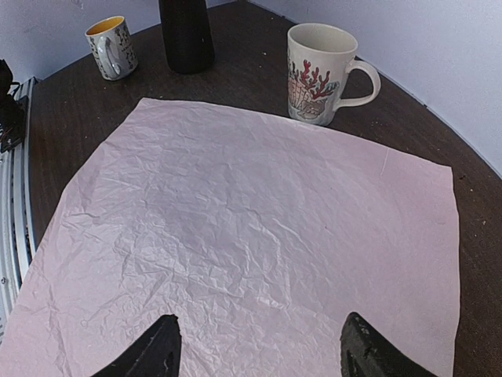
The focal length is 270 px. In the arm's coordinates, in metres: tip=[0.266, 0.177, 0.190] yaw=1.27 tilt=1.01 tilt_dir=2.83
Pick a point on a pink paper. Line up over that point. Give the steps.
Pink paper: pixel (259, 227)
Spot straight below the gripper: (255, 340)
Gap right in the image ≈ 0.005 m
Gap up in the image ≈ 0.128 m
Image right, in the arm's axes = (cos(yaw), sin(yaw)) = (cos(1.27), sin(1.27)) = (0.296, 0.955)
Image up, in the arm's axes = (-sin(yaw), cos(yaw)) = (-0.955, 0.296)
Move = gap right × image right + gap up × image up = 0.005 × (0.296, 0.955) + 0.128 × (-0.955, 0.296) = (-0.121, 0.043) m
Goal = tip + move = (0.266, 0.177) + (-0.121, 0.043) = (0.145, 0.220) m
Distance to move = √((-0.121)² + 0.043²) = 0.128 m
Already lined up (within 0.02 m)? 0.128 ≥ 0.02, so no
